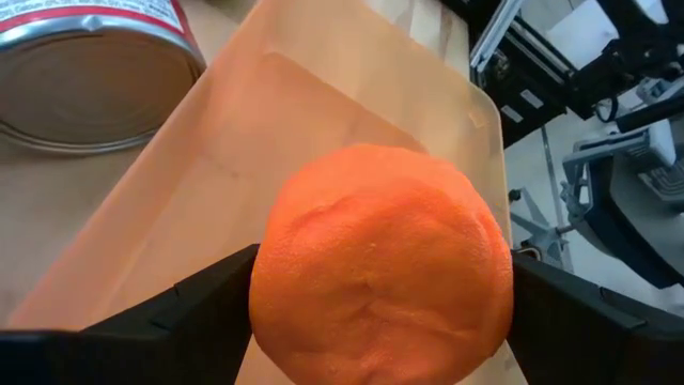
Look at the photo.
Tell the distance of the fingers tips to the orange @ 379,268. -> 0.03m
